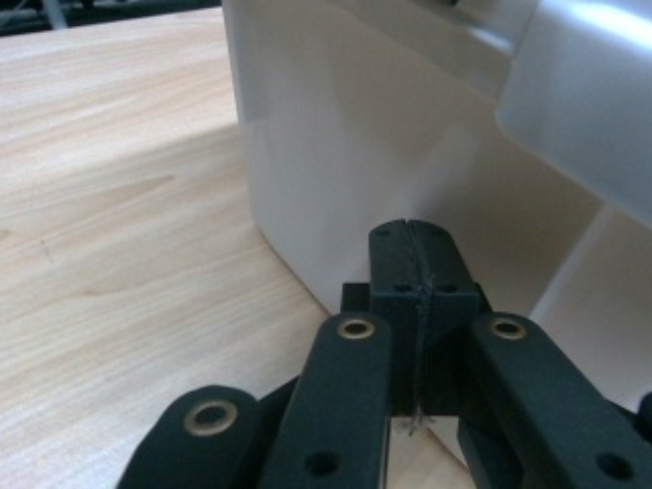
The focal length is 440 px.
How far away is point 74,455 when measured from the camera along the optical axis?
0.142 metres

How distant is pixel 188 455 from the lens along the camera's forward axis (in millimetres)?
54

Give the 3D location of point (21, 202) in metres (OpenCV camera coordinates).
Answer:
(-0.140, -0.019, 0.217)

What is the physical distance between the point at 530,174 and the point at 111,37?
35.7 centimetres

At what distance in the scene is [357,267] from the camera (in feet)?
0.478

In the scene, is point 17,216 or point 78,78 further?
point 78,78

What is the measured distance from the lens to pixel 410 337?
0.260ft

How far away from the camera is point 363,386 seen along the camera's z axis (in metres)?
0.060

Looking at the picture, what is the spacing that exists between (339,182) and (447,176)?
0.045 m

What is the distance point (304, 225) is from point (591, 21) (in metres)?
0.124

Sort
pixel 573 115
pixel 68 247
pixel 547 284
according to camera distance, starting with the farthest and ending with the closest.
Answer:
pixel 68 247, pixel 547 284, pixel 573 115

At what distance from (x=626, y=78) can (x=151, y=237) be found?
0.192 metres

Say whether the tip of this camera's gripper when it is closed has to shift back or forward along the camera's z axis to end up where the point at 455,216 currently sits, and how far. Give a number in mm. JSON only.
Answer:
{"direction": "back", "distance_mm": 21}

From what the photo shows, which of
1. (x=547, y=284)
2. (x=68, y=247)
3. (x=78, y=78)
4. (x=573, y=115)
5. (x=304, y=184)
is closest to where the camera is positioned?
(x=573, y=115)

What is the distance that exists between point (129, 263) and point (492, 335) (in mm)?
166

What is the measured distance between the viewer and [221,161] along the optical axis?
0.803ft

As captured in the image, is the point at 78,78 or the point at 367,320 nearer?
the point at 367,320

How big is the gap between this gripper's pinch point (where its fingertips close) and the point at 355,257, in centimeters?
3.4

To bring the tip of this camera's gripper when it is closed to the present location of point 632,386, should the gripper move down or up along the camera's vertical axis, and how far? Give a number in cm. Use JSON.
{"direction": "down", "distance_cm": 1.9}

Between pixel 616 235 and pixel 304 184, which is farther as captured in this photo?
pixel 304 184

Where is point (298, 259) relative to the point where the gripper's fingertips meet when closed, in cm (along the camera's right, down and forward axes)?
(-3.1, -0.1, 7.1)

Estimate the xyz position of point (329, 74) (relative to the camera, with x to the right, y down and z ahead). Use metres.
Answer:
(0.001, -0.040, 0.104)

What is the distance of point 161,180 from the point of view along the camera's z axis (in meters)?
0.232

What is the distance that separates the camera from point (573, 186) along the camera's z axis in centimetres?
6.9

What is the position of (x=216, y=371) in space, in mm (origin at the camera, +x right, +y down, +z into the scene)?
(-39, 46, 162)

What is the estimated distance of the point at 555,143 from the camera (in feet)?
0.208

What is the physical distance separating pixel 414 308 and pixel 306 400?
0.028 meters
